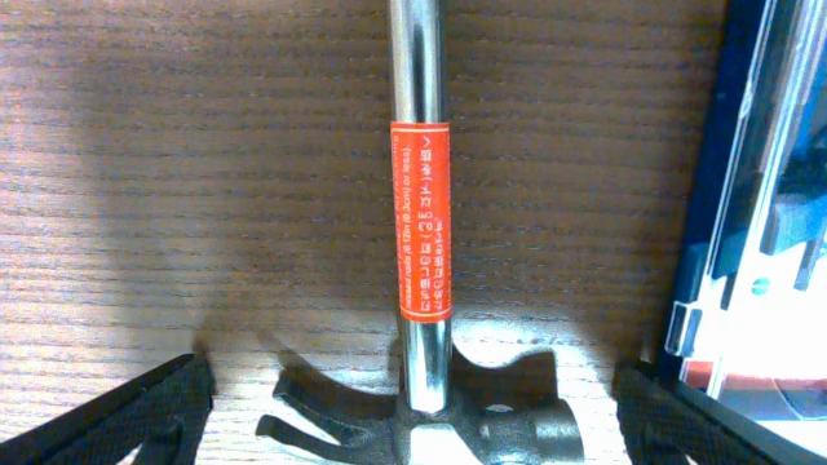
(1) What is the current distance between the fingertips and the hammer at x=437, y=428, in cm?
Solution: Roughly 1.5cm.
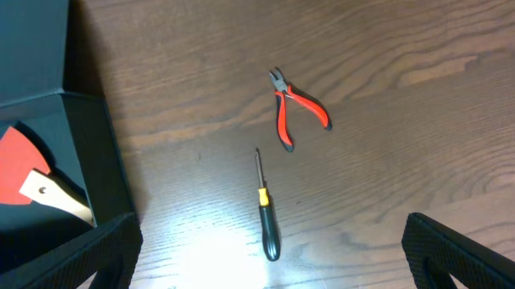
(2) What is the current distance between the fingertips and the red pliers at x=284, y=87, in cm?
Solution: Roughly 28.8cm.
